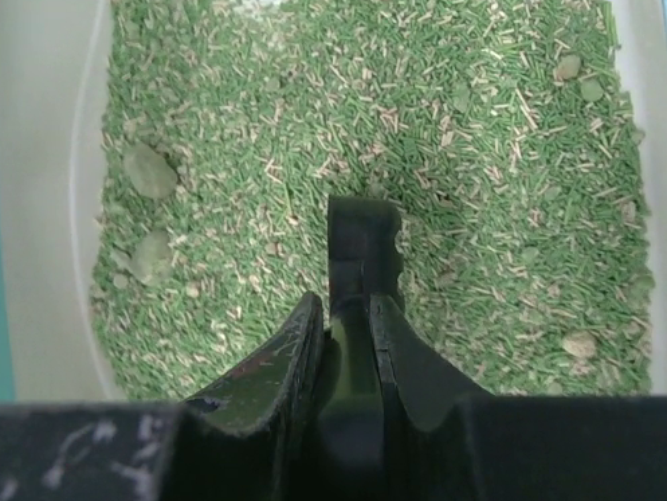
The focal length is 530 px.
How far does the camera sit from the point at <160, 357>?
29.4 centimetres.

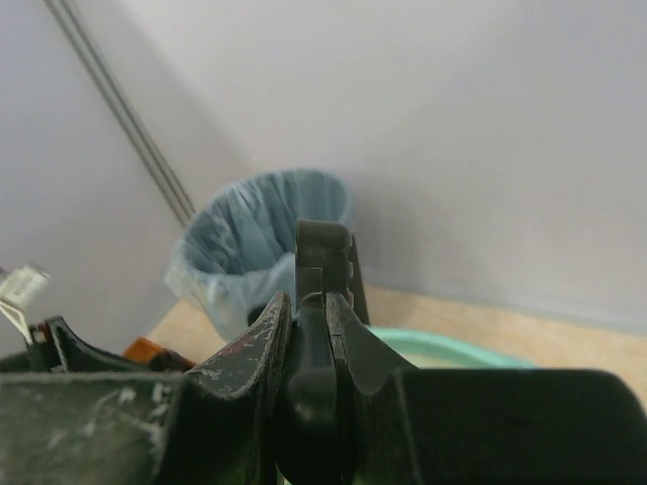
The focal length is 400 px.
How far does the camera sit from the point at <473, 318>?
64.0 centimetres.

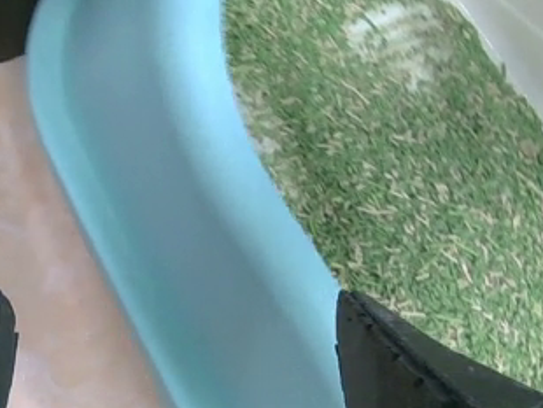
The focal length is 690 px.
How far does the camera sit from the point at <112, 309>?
32.4 centimetres.

